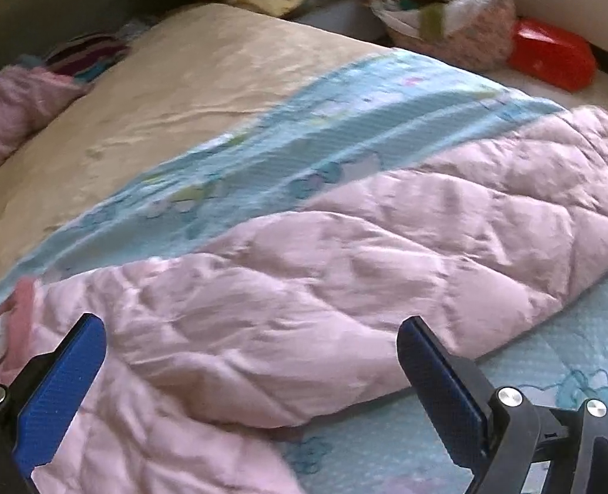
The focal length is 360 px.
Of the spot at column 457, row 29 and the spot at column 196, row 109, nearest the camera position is the spot at column 196, row 109.
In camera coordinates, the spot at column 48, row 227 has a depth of 49.6 cm.
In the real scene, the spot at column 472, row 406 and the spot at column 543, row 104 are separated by 36.9 cm, point to point.
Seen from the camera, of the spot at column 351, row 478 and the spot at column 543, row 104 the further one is the spot at column 543, row 104.
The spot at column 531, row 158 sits 25.7 cm from the camera.
